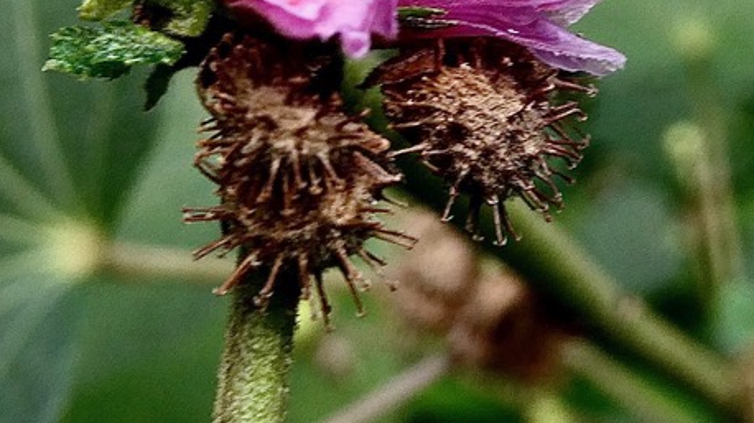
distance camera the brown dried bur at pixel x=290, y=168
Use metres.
0.073 metres
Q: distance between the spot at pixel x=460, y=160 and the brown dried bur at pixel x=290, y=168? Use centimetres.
0.8 centimetres
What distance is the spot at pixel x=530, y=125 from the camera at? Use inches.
3.0 inches
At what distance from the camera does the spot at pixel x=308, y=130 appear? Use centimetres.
7.4 centimetres
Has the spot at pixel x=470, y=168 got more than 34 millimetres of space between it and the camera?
yes
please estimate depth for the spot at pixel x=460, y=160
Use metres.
0.076 metres
